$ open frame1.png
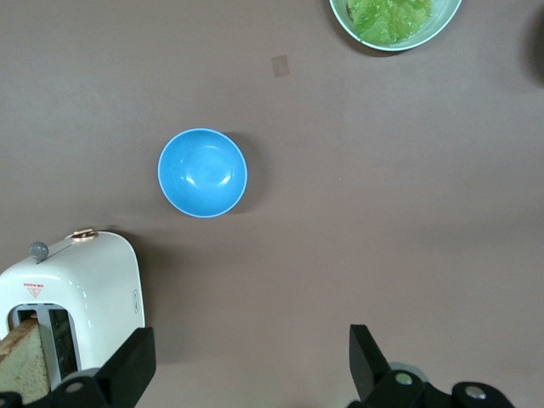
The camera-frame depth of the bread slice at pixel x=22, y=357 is 42.1 cm.
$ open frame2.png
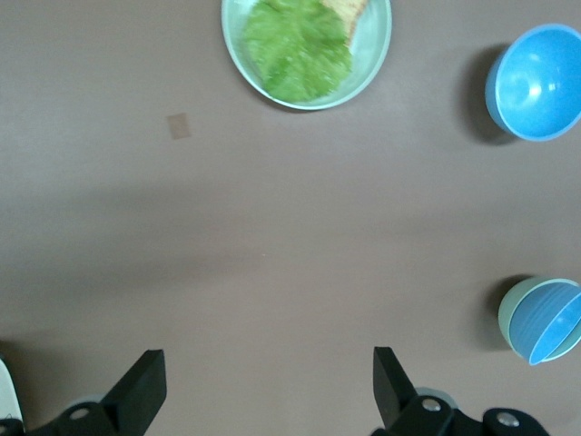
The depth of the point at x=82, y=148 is 43.8 cm.
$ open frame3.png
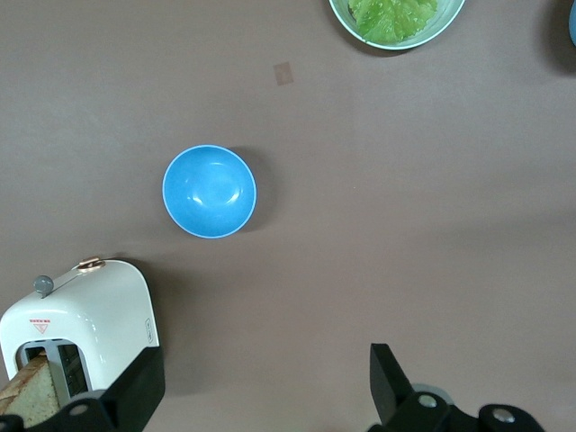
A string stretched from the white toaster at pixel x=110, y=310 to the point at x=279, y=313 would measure 26.2 cm.
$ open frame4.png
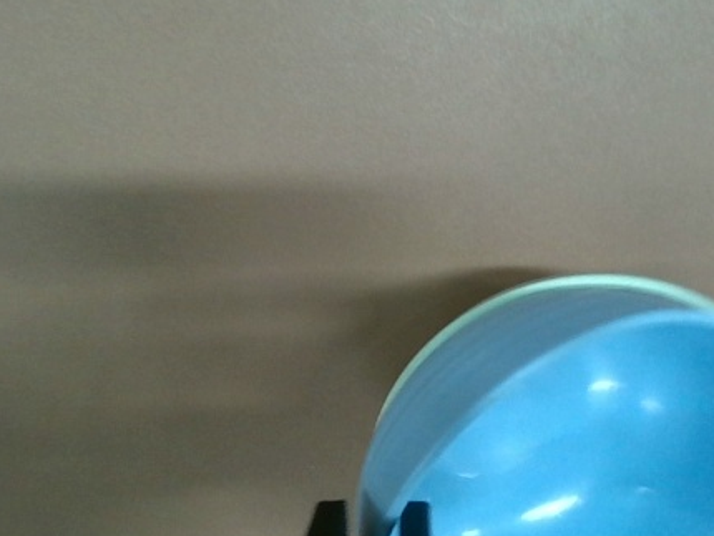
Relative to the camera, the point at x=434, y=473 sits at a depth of 21.3 cm.
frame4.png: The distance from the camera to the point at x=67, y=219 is 22.4 cm.
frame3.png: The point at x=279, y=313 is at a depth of 59.9 cm.
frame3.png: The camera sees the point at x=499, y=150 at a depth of 53.2 cm.
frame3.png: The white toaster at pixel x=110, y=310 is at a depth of 47.4 cm.
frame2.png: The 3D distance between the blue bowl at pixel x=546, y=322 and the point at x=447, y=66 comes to 36.7 cm.
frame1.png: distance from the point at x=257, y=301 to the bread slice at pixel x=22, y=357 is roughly 34.5 cm
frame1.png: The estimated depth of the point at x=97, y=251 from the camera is 49.5 cm.
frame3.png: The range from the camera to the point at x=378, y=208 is 55.6 cm.
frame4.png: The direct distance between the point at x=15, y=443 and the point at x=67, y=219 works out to 9.0 cm.
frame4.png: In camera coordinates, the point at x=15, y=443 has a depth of 24.7 cm.
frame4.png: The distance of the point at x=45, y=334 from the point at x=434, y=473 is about 14.5 cm.
